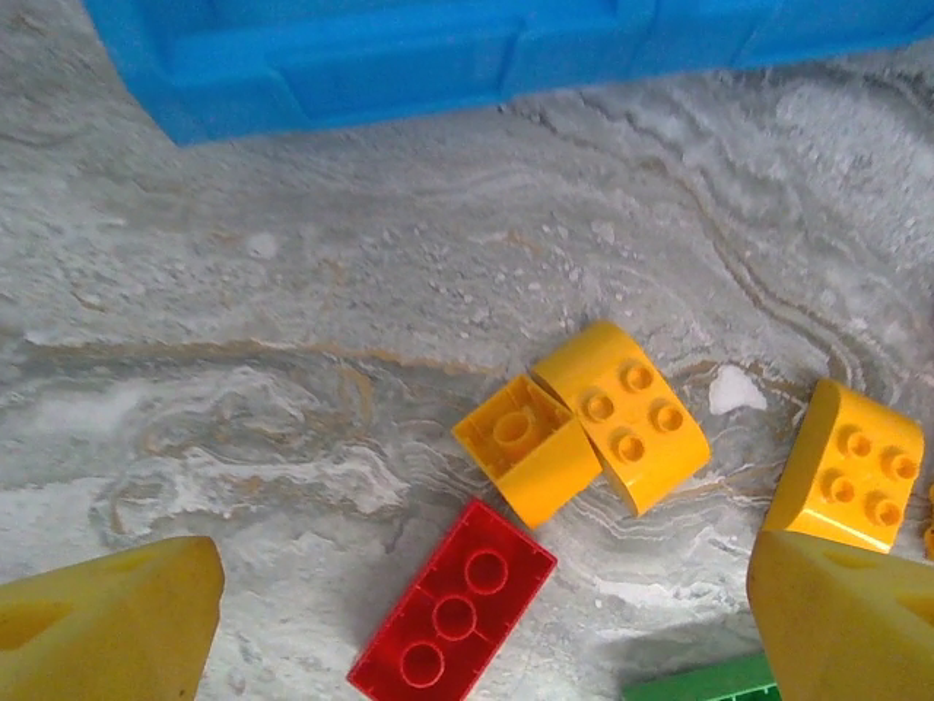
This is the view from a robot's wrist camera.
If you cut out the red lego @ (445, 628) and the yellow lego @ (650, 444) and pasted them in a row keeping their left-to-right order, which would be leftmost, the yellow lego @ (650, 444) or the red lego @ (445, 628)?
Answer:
the red lego
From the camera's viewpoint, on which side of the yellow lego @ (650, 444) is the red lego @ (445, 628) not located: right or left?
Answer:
right
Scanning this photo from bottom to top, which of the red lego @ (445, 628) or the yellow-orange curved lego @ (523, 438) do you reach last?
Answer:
the yellow-orange curved lego
